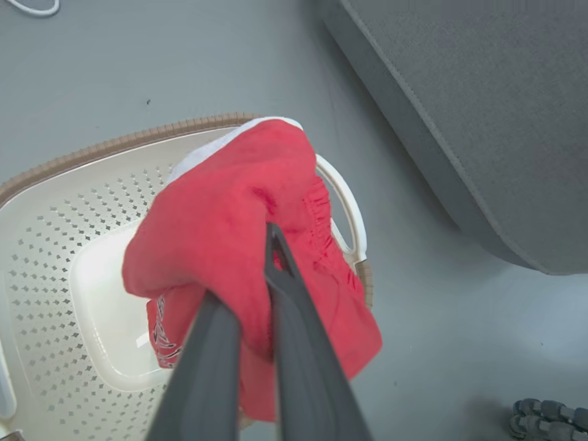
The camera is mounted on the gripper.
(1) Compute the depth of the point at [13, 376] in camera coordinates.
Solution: 7.4 inches
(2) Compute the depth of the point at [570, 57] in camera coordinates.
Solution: 9.7 inches
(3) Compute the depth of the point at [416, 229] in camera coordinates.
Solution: 18.8 inches
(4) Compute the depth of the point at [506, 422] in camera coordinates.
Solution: 16.7 inches
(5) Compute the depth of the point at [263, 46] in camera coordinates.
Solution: 19.9 inches
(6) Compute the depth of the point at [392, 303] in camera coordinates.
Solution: 17.0 inches
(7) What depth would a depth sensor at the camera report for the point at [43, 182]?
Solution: 8.6 inches
